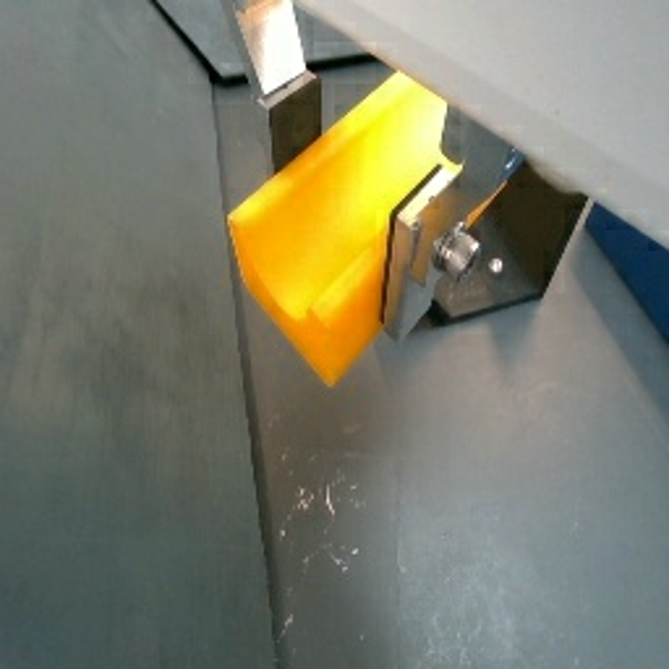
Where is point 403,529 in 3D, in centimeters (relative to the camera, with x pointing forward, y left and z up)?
(22.8, -4.3, -8.2)

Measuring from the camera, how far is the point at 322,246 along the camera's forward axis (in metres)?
0.141

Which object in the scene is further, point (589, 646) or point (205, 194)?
point (205, 194)

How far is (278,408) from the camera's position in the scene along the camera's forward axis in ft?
0.866

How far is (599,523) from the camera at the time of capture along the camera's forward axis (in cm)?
22.7

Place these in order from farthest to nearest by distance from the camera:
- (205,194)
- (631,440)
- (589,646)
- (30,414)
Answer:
(205,194)
(631,440)
(589,646)
(30,414)

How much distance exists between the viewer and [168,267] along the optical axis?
0.851 ft

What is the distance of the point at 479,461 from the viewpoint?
0.246 meters

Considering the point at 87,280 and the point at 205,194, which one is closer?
the point at 87,280

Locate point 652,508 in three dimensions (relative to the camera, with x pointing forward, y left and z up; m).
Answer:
(0.231, -0.185, -0.074)

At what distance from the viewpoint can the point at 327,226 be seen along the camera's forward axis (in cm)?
14.3

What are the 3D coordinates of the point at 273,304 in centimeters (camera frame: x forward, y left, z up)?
(14.1, 1.9, 0.8)

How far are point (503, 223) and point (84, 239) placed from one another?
0.967ft

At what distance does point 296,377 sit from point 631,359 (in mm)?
229

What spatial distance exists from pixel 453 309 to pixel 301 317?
0.186 metres

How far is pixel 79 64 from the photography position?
11.46 inches

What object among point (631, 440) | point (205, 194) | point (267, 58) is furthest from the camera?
point (205, 194)

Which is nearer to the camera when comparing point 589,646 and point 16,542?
point 16,542

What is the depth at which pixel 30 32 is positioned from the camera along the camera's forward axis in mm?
269

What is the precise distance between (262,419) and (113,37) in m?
0.279

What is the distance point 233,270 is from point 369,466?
157 mm

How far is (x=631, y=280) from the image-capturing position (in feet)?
0.993

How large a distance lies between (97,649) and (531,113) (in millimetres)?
178
